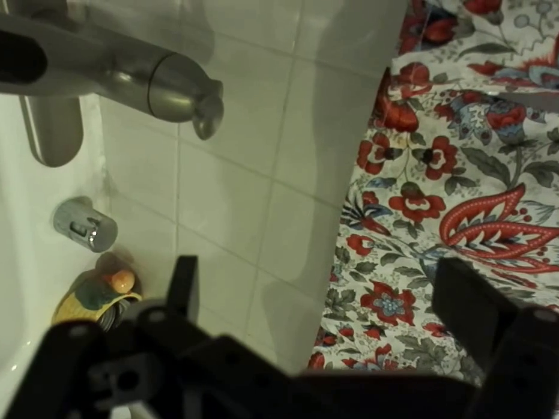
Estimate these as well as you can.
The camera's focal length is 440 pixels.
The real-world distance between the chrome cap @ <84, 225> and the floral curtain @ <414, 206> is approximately 13.9 inches.
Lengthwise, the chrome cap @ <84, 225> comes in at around 3.0 inches.
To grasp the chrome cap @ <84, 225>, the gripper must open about 1.6 inches.
